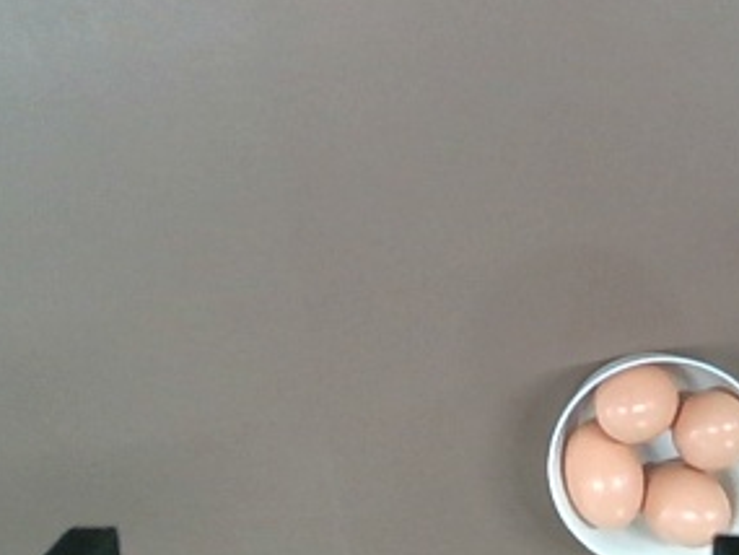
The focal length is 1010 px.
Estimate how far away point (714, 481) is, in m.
0.528
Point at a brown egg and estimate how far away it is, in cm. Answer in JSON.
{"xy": [688, 509], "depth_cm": 51.4}
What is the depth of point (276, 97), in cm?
53.8
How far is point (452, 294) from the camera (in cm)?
55.2
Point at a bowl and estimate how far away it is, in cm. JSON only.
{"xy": [631, 548], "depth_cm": 52.9}
